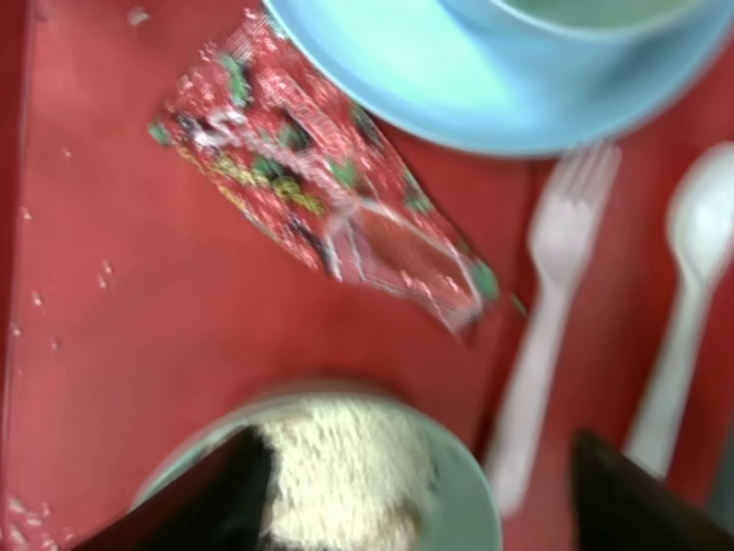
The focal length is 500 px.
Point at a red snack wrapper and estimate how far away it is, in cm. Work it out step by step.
Pixel: (292, 152)
Endpoints: (200, 64), (463, 327)
Size in the image = √((463 − 200)² + (327 − 64)²) = 372 px
Real size ≈ 13.1 cm
Depth = focal length × real size ÷ size in the image = 500 × 13.1 ÷ 372 = 17.6 cm
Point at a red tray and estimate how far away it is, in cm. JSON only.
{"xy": [142, 354], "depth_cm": 17.6}
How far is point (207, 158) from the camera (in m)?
0.17
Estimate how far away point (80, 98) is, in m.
0.16
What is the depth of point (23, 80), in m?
0.15
